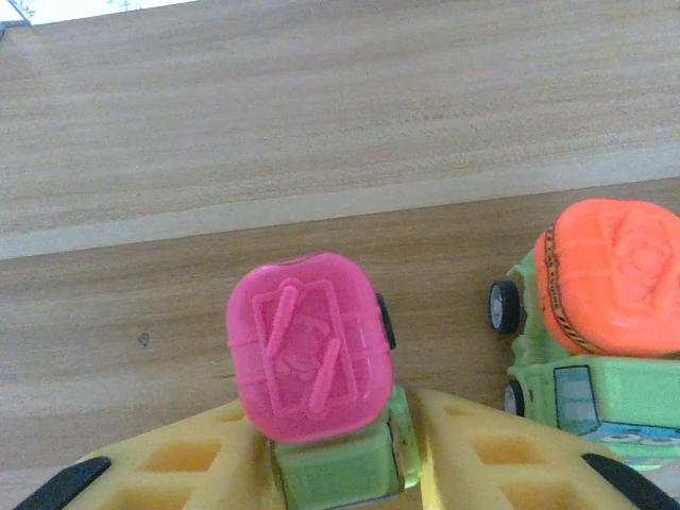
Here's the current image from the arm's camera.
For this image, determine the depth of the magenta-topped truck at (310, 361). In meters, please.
From where the picture was taken, the magenta-topped truck at (310, 361) is about 0.068 meters away.
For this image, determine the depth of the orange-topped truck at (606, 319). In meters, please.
From where the picture was taken, the orange-topped truck at (606, 319) is about 0.069 meters away.
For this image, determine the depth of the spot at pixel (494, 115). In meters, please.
From where the picture was taken, the spot at pixel (494, 115) is about 0.134 meters away.
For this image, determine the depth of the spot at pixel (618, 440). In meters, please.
From where the picture was taken, the spot at pixel (618, 440) is about 0.072 meters away.
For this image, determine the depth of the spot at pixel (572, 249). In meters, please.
From where the picture was taken, the spot at pixel (572, 249) is about 0.075 meters away.
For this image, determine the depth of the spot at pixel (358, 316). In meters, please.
From where the picture was taken, the spot at pixel (358, 316) is about 0.071 meters away.
